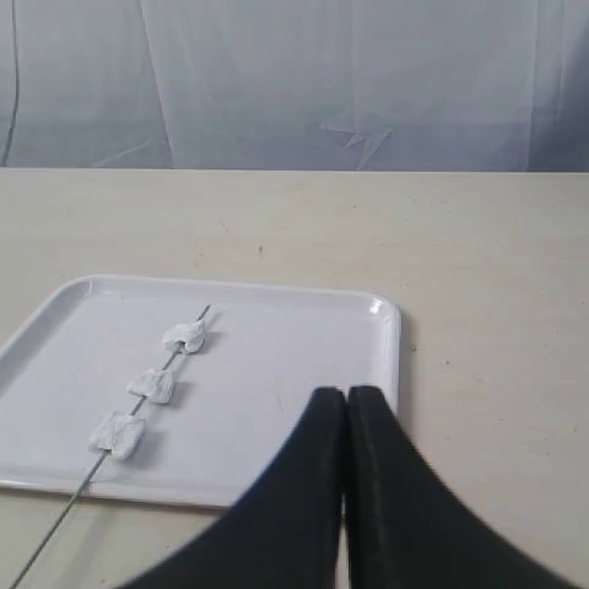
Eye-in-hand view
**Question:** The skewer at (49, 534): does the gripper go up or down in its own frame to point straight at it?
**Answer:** down

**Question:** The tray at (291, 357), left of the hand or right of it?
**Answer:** left

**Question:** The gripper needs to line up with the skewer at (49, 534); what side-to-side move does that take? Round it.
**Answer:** left by 15 centimeters

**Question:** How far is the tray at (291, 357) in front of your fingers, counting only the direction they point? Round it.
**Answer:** approx. 26 centimeters

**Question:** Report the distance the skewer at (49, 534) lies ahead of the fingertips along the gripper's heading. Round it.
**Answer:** approx. 14 centimeters

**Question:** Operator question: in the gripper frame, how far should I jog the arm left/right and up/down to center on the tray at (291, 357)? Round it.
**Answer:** left by 4 centimeters; down by 13 centimeters

